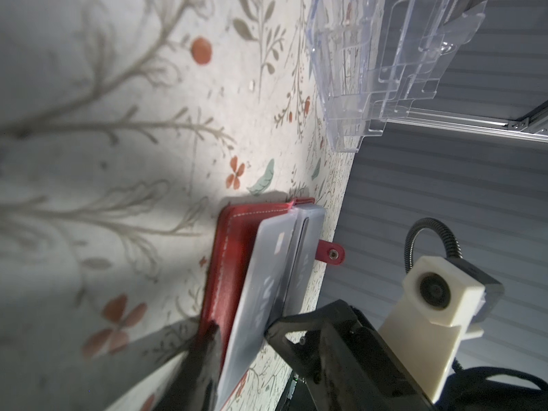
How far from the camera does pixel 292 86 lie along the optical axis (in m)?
0.117

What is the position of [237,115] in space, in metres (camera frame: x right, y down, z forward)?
(-0.012, -0.028, 0.077)

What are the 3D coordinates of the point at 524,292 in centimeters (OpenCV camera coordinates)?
(68.6, 22.4, 64.8)

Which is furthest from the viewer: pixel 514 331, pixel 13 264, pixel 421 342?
pixel 514 331

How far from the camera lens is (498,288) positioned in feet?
0.419

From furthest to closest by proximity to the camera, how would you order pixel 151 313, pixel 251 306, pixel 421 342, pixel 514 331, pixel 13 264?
pixel 514 331, pixel 421 342, pixel 251 306, pixel 151 313, pixel 13 264

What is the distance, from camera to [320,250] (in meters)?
0.210

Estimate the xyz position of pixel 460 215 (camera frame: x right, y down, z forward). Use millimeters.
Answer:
(558, 28, 707)

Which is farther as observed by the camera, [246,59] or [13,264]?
[246,59]

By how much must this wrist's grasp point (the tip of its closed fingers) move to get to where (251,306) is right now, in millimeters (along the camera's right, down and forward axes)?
(-9, -4, 18)

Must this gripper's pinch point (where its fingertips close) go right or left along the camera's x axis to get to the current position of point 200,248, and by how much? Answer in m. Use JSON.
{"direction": "left", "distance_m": 0.022}

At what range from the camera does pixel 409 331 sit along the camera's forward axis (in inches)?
6.25

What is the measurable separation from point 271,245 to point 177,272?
0.054m

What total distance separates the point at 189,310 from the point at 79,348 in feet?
0.117

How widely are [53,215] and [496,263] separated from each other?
3.069 ft

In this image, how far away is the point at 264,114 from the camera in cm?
9.6

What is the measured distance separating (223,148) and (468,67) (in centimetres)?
73.8

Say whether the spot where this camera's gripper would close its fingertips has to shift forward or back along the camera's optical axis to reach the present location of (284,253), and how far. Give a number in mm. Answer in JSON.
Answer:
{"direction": "forward", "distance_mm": 43}

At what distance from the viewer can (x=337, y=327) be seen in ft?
0.525

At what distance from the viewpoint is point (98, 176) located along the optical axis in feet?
0.132

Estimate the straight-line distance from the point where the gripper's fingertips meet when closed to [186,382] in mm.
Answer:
37

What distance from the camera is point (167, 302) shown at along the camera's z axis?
2.60 inches

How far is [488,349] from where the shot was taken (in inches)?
25.93

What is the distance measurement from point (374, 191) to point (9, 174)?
845 millimetres

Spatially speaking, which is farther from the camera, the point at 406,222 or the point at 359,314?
the point at 406,222

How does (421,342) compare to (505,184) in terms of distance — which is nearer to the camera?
(421,342)

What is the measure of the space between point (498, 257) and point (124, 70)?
930 millimetres
